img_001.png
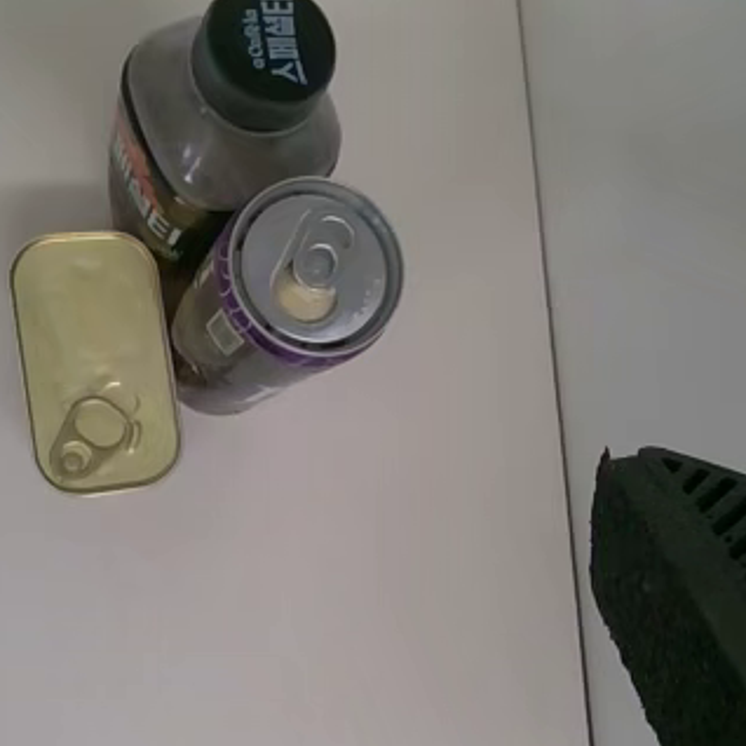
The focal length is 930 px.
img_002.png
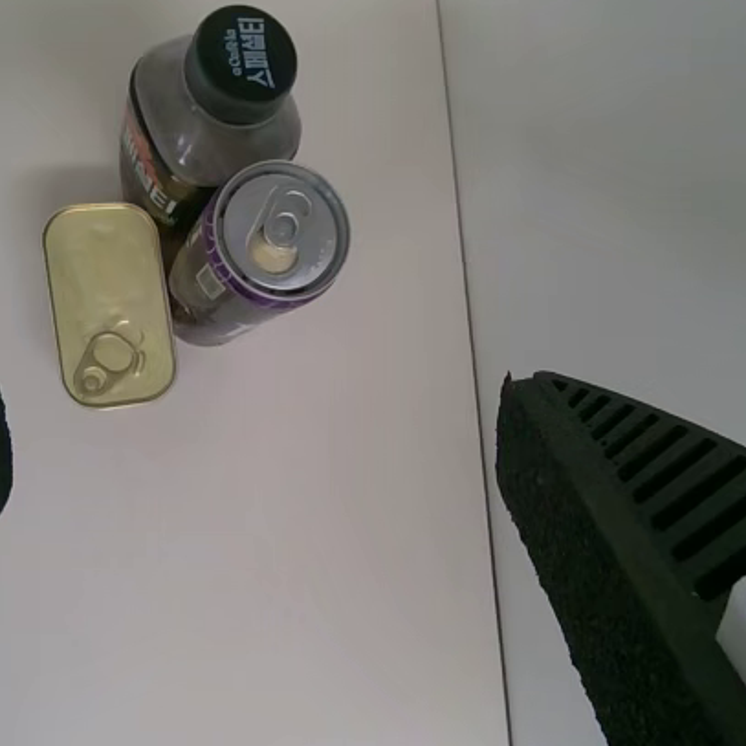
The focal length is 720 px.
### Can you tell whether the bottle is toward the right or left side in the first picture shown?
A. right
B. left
B

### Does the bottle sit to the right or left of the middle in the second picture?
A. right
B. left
B

